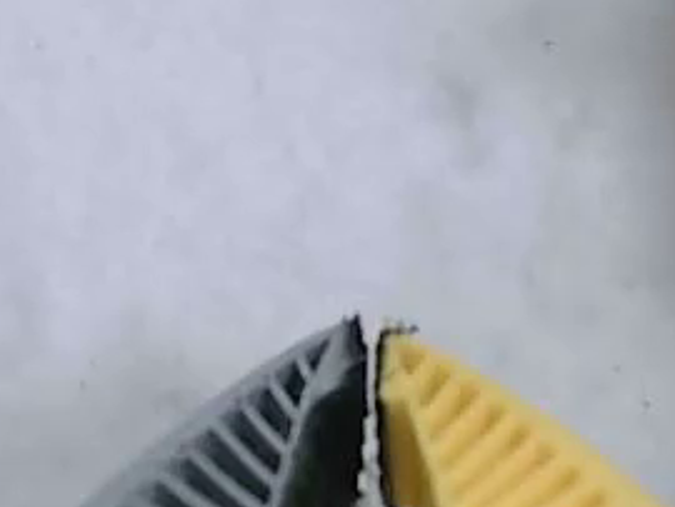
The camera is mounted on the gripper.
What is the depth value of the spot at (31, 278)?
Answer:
8.5 inches
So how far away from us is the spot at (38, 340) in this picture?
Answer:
8.2 inches
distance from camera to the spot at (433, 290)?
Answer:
7.8 inches
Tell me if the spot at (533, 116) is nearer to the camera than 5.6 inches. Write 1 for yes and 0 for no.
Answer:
0
